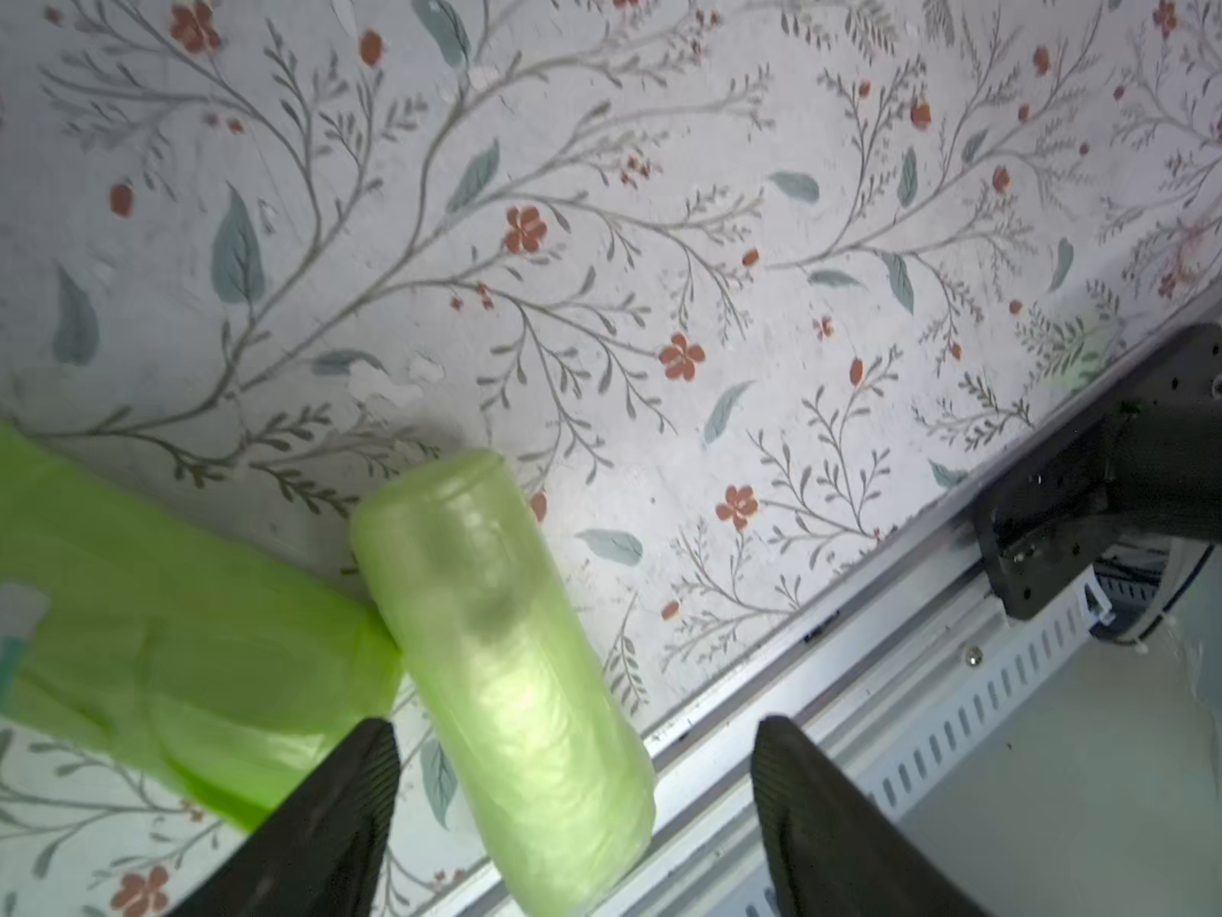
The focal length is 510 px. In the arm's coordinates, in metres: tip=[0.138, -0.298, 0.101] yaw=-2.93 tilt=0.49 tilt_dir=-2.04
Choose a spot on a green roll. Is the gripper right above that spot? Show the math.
Green roll: pixel (539, 740)
Spot straight below the gripper: (531, 631)
Gap right in the image ~ 0.002 m
Gap up in the image ~ -0.029 m
Image right, in the arm's axes = (cos(yaw), sin(yaw)) = (cos(-2.93), sin(-2.93)) = (-0.978, -0.210)
Image up, in the arm's axes = (-sin(yaw), cos(yaw)) = (0.210, -0.978)
Move = gap right * image right + gap up * image up = 0.002 * (-0.978, -0.210) + (-0.029) * (0.210, -0.978) = (-0.008, 0.028) m
Goal = tip + move = (0.138, -0.298) + (-0.008, 0.028) = (0.130, -0.270) m
Length of the move = sqrt((-0.008)**2 + 0.028**2) = 0.029 m
Lined up (within 0.02 m)? 0.029 >= 0.02, so no
